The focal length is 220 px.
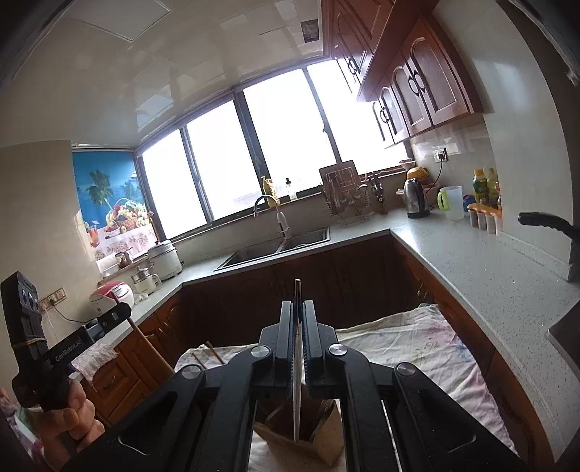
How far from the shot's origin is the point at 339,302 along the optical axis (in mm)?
1254

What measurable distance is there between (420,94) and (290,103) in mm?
1214

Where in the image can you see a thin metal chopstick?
(297,381)

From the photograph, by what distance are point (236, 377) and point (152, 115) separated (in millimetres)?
2225

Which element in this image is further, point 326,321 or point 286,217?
point 286,217

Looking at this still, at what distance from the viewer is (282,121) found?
64.38 inches

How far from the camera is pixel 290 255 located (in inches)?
47.96

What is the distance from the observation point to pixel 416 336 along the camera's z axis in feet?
1.376

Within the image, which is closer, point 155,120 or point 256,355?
point 256,355

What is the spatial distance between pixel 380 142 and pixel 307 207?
82.1cm

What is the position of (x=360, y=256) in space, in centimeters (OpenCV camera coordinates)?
(35.0, 4.1, 115.4)

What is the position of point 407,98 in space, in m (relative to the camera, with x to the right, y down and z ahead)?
(0.554, -0.735, 0.810)

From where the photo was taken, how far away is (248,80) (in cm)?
152.3

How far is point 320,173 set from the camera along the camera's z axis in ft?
5.078

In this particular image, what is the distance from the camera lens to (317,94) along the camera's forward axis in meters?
1.513

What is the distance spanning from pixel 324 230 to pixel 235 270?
2.093ft

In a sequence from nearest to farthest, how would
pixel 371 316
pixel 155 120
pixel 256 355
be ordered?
pixel 256 355, pixel 371 316, pixel 155 120

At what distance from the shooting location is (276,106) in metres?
1.600
